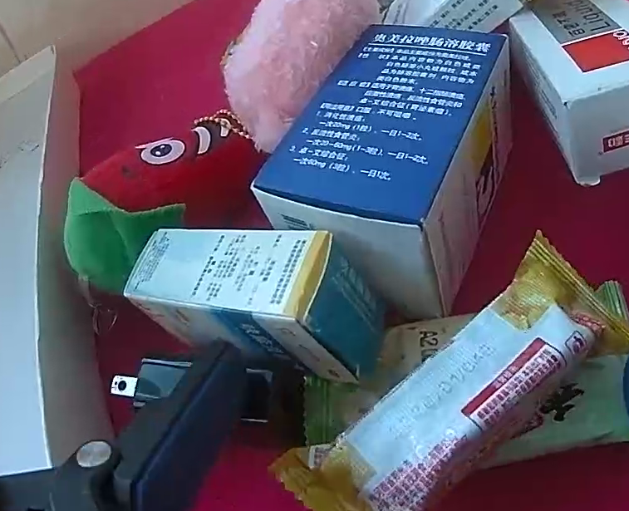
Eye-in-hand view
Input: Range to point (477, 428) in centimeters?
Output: 9.7 cm.
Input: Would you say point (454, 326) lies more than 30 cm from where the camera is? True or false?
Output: False.
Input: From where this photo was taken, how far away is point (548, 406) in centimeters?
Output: 11.4 cm.
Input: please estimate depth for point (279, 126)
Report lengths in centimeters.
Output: 15.7 cm.
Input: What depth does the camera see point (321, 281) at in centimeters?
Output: 11.8 cm.
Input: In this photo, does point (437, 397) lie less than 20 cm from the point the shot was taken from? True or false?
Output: True.
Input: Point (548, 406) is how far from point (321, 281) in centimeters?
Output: 6.4 cm.
